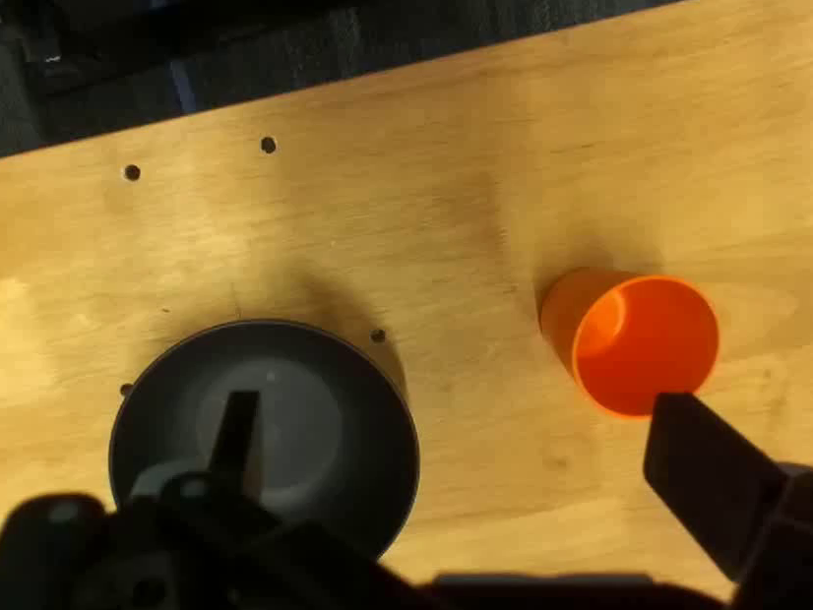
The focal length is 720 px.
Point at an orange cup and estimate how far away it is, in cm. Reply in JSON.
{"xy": [630, 329], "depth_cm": 44.1}
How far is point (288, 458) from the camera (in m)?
0.460
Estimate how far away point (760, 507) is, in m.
0.121
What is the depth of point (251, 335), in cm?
39.9
